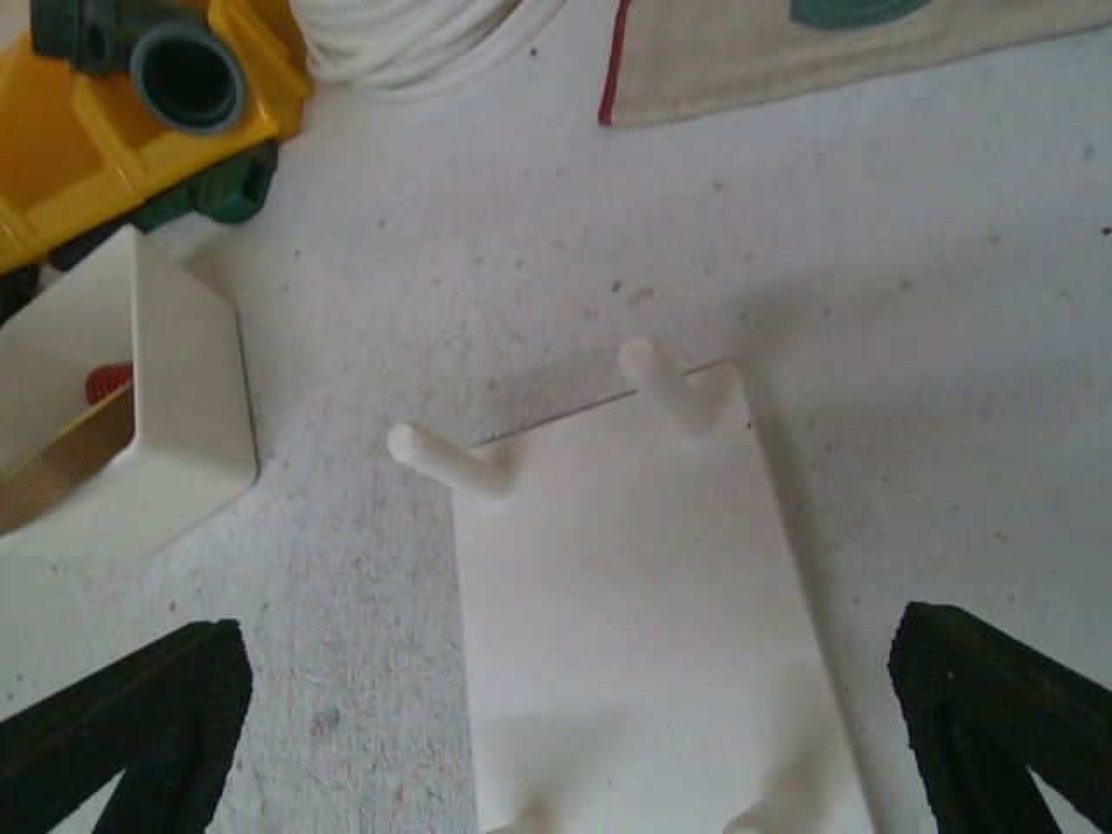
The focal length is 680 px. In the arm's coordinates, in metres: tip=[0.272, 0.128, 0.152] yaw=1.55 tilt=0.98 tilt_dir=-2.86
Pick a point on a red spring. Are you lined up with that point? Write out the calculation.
Red spring: at (98, 381)
Where the gripper would land if it went straight down: (738, 692)
Offset right in the image ≈ -0.339 m
Offset up in the image ≈ 0.169 m
Image right, in the arm's axes = (cos(yaw), sin(yaw)) = (cos(1.55), sin(1.55)) = (0.021, 1.000)
Image up, in the arm's axes = (-sin(yaw), cos(yaw)) = (-1.000, 0.021)
Move = offset right * image right + offset up * image up = -0.339 * (0.021, 1.000) + 0.169 * (-1.000, 0.021) = (-0.176, -0.335) m
New position = tip + move = (0.272, 0.128) + (-0.176, -0.335) = (0.096, -0.207) m
Distance to move = sqrt((-0.176)^2 + (-0.335)^2) = 0.378 m
Lined up (within 0.02 m)? 0.378 >= 0.02, so no
